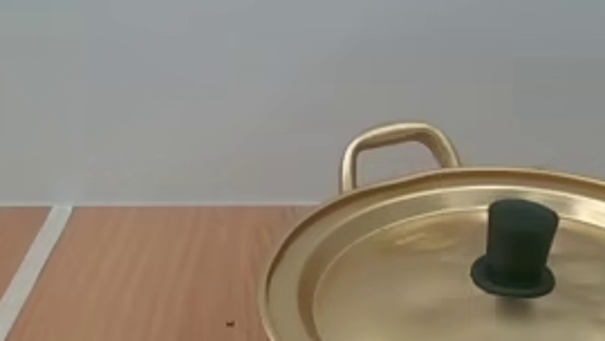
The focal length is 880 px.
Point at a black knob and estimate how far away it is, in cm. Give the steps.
Position in the image: (512, 268)
Edges: (512, 297), (516, 200)
Size in the image = √((516 − 512)² + (297 − 200)²) = 97 px
Physical size ≈ 3.1 cm
Distance from the camera = focal length × physical size / size in the image = 880 × 3.1 / 97 = 28.1 cm
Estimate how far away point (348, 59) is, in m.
0.454
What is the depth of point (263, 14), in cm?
44.0
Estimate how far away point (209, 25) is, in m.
0.442
